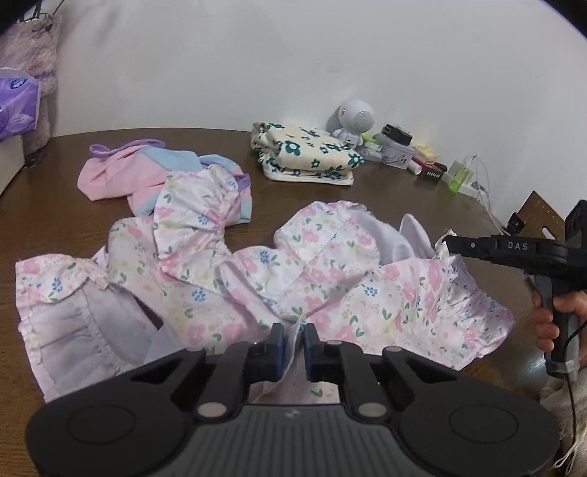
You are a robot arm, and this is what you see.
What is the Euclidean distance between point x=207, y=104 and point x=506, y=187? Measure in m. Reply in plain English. 1.55 m
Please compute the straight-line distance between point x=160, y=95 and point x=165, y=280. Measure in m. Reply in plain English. 0.43 m
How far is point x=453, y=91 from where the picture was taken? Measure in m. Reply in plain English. Roughly 0.61 m.
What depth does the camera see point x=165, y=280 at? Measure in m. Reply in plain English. About 0.18 m.
